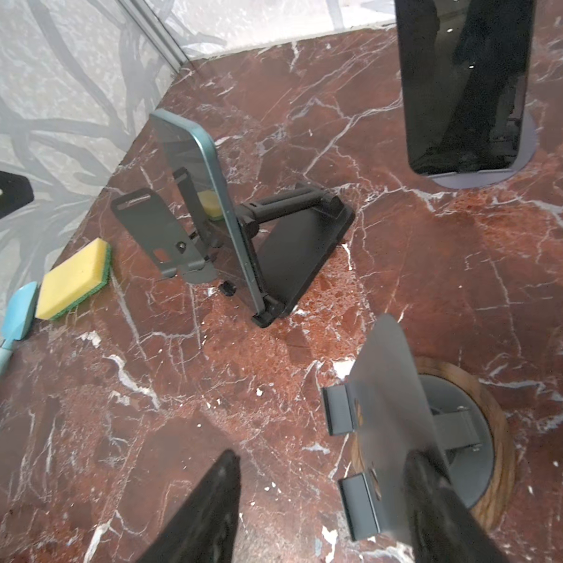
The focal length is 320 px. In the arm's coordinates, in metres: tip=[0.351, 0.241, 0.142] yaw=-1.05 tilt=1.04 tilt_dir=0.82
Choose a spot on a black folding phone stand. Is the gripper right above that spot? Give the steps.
Black folding phone stand: pixel (302, 244)
Where the gripper would land: (406, 466)
Error right in the picture ≈ -0.069 m
Error up in the picture ≈ 0.171 m
Picture right, in the arm's axes = (cos(yaw), sin(yaw)) = (cos(-1.05), sin(-1.05)) = (0.498, -0.867)
Picture up, in the arm's axes = (-sin(yaw), cos(yaw)) = (0.867, 0.498)
Move = error right × picture right + error up × picture up = -0.069 × (0.498, -0.867) + 0.171 × (0.867, 0.498) = (0.114, 0.145) m
Target = tip + move = (0.351, 0.241) + (0.114, 0.145) = (0.465, 0.386) m
Distance to move = √(0.114² + 0.145²) = 0.184 m
Lined up (within 0.02 m)? 0.184 ≥ 0.02, so no
